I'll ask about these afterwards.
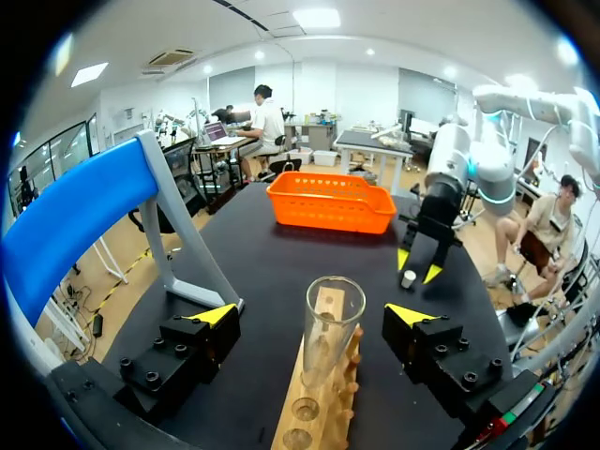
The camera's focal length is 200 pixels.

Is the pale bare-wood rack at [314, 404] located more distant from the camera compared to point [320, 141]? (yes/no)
no
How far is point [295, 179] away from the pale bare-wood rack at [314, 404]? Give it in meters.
They're about 0.52 metres apart.
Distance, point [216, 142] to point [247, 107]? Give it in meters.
It's about 3.90 metres.
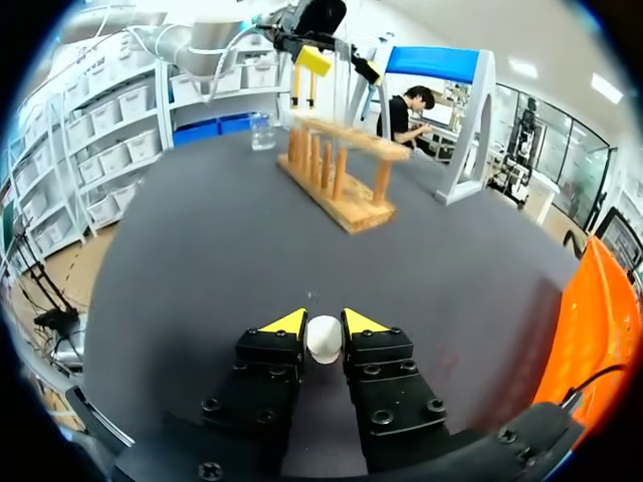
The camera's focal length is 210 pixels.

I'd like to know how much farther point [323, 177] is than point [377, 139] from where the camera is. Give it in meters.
It's 0.04 metres deeper.
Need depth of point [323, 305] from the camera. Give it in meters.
Approximately 0.15 metres.
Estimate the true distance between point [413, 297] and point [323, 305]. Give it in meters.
Straight line: 0.07 metres.
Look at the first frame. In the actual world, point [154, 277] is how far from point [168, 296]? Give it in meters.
Roughly 1.45 metres.
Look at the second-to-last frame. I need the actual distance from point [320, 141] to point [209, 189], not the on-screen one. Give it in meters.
I'd say 2.30 metres.
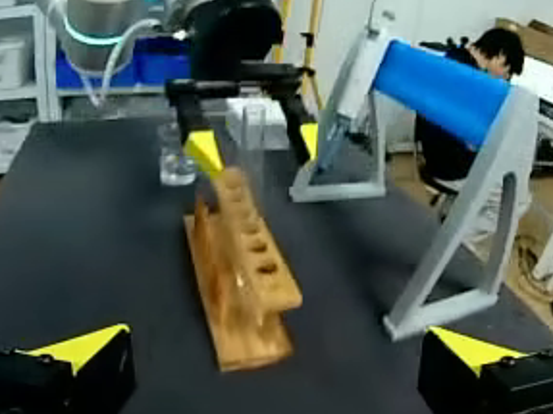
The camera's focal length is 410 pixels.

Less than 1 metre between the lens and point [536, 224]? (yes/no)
no
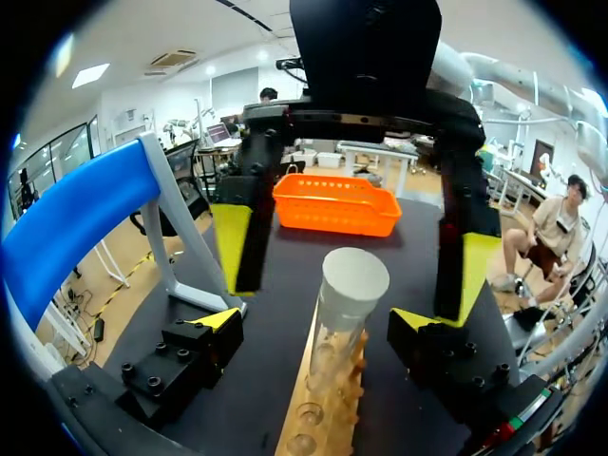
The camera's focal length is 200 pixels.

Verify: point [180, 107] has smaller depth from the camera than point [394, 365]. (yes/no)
no
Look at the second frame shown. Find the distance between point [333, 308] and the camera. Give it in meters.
0.15 metres, roughly.
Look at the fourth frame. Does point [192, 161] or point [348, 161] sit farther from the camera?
Probably point [348, 161].
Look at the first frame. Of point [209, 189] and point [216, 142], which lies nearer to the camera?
Pretty sure it's point [216, 142].
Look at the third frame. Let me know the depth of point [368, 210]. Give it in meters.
The depth is 0.63 metres.
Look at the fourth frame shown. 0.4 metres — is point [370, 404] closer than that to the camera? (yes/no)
yes
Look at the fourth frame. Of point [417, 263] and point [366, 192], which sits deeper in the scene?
That would be point [366, 192].
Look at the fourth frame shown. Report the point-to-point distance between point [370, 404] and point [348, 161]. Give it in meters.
Straight line: 1.82 metres.
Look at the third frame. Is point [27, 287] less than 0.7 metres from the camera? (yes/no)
yes
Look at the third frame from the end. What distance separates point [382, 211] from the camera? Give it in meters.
The camera is 0.23 metres from point [382, 211].
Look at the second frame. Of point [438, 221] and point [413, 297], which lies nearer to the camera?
It's point [413, 297].
